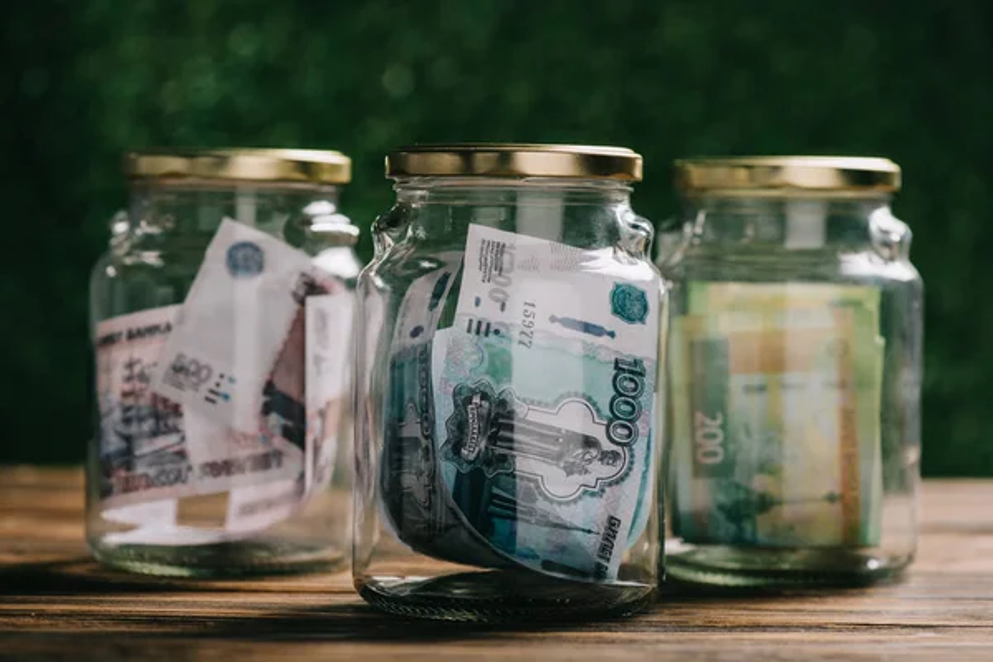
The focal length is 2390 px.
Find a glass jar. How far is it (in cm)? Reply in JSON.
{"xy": [508, 386], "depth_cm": 76.4}
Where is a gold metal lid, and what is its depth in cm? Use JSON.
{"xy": [512, 163], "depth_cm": 76.0}
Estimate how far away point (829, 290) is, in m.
0.851
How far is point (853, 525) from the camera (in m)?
0.845
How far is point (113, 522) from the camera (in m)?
0.871
